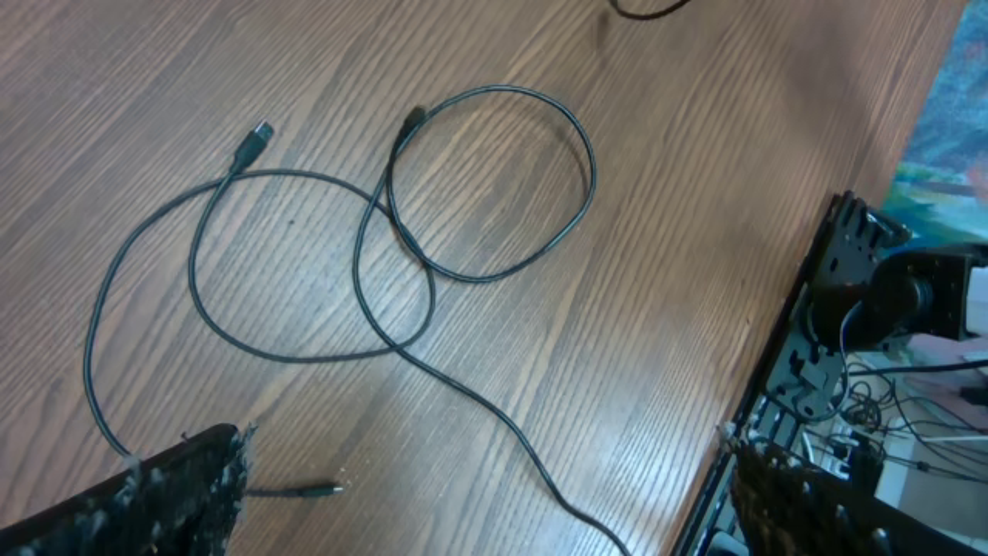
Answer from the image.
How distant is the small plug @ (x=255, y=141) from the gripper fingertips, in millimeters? 392
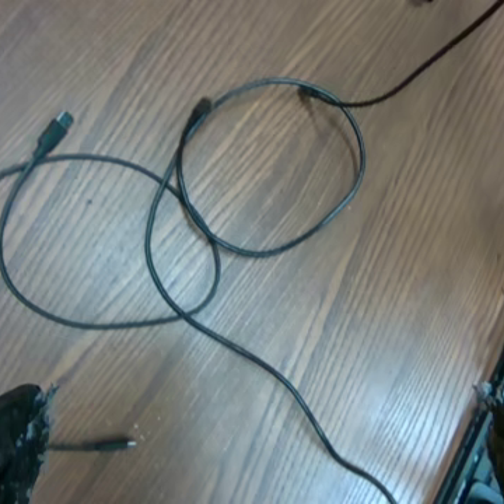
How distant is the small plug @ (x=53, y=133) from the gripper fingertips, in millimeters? 392
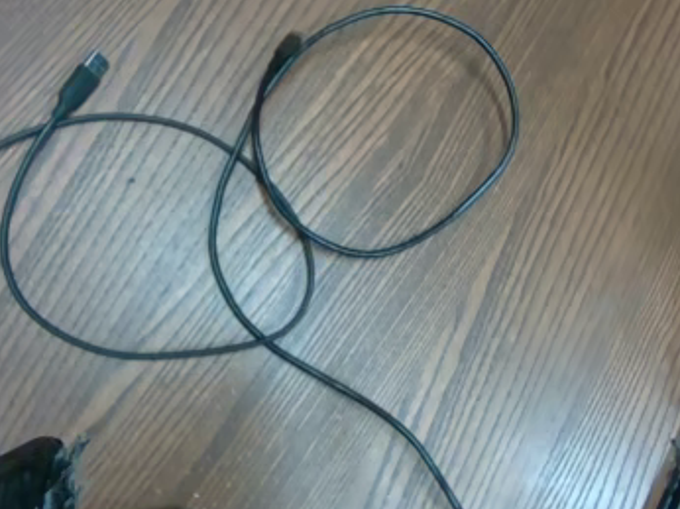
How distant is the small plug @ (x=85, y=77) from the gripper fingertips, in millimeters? 392
